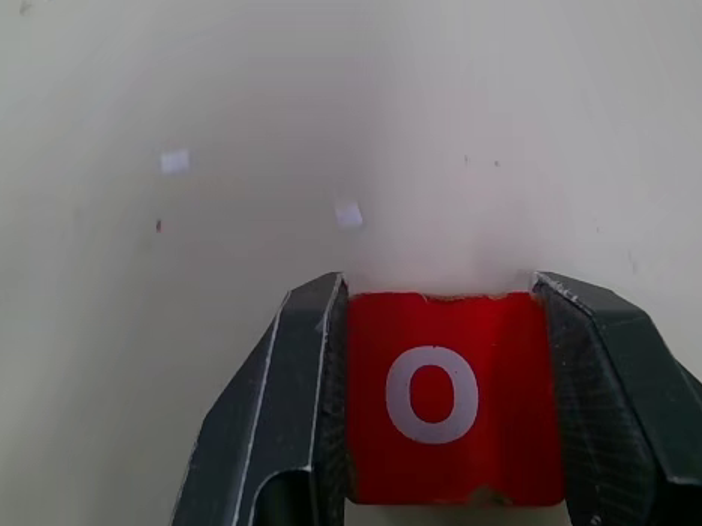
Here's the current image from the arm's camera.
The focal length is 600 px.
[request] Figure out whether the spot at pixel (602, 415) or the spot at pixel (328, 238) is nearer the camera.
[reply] The spot at pixel (602, 415), I think.
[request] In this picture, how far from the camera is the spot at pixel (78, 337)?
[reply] It's about 4.2 inches away.
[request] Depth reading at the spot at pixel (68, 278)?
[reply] Depth: 4.3 inches.
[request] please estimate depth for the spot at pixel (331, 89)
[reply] About 4.8 inches.
